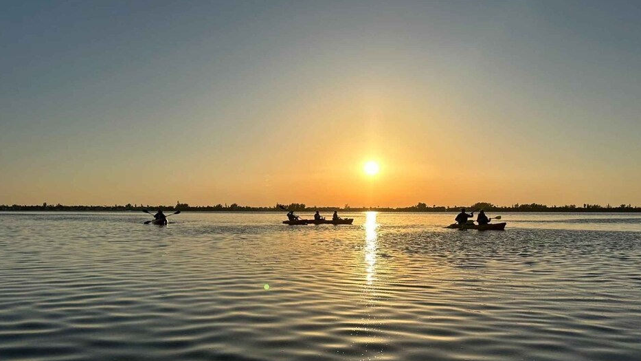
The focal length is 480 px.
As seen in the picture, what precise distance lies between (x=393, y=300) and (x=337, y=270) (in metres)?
7.02

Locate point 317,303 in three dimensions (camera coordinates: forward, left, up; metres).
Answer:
(12.52, 0.07, -3.22)

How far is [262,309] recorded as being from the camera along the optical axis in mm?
11818

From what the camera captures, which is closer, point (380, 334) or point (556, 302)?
point (380, 334)

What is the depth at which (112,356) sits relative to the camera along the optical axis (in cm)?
761

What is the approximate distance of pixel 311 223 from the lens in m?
76.8

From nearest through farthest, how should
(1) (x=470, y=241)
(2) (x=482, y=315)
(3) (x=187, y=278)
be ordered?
(2) (x=482, y=315)
(3) (x=187, y=278)
(1) (x=470, y=241)

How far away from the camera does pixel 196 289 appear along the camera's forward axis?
1490 cm

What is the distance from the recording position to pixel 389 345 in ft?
27.3

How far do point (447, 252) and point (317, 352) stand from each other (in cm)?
2224

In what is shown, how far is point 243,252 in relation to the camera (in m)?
28.0

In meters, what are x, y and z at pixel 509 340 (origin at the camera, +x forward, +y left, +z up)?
(8.72, -3.43, -2.91)

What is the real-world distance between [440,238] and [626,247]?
46.8 ft

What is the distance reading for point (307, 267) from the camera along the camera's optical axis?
819 inches

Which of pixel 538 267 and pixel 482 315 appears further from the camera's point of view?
pixel 538 267

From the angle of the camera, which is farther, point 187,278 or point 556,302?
point 187,278

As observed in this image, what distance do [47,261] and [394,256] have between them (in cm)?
1743

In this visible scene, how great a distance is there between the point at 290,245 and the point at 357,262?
11.8 meters

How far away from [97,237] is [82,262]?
20166mm

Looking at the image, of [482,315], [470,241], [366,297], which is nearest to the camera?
[482,315]

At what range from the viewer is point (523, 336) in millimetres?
9033

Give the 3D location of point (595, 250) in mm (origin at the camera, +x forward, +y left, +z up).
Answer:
(30133, -17174, -4393)

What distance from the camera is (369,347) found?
26.8 feet
